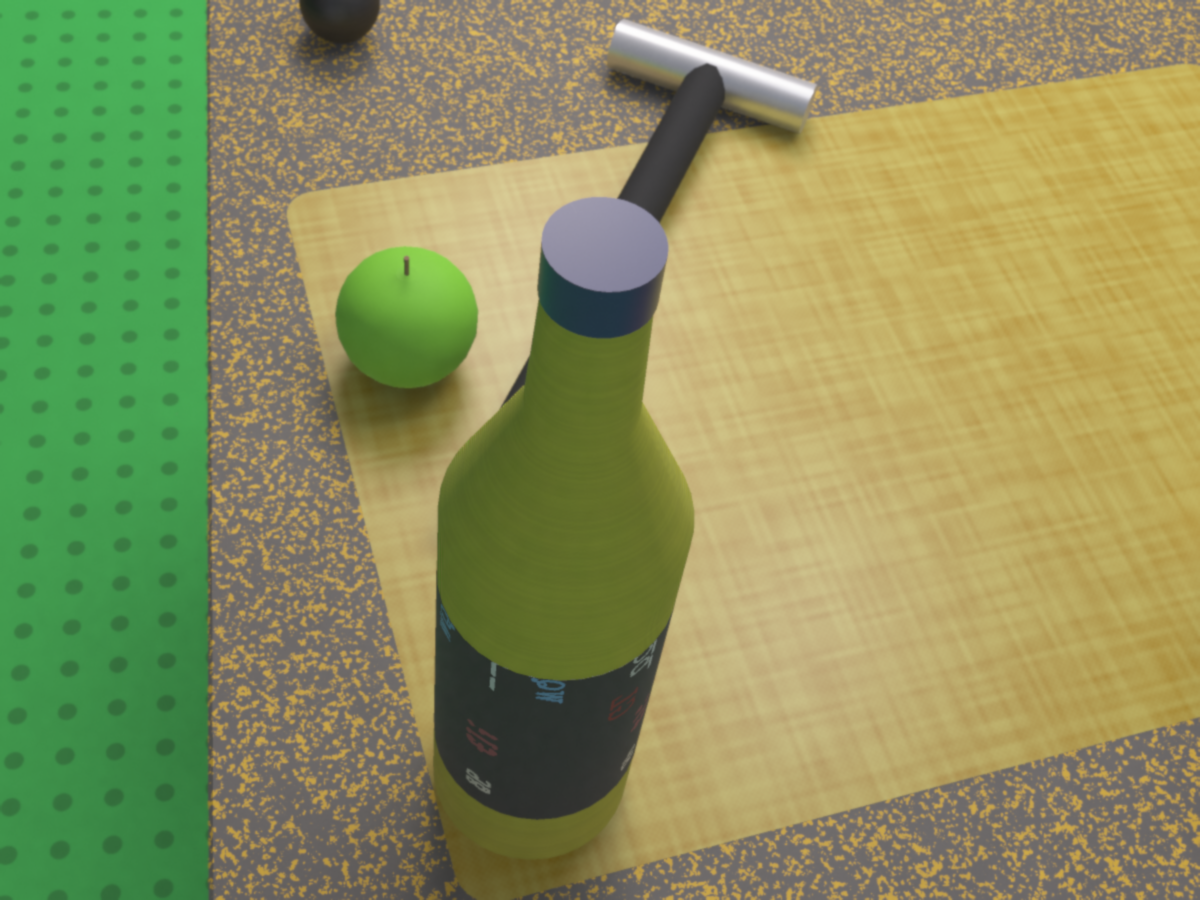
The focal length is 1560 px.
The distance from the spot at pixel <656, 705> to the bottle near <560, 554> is 221 millimetres.
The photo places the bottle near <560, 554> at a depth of 425 millimetres.
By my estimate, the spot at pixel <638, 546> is 432 millimetres from the camera.
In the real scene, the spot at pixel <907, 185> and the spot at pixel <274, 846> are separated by 467 millimetres, point to point.
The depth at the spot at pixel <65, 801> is 1211 millimetres.
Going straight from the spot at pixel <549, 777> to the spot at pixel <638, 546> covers 129 millimetres.
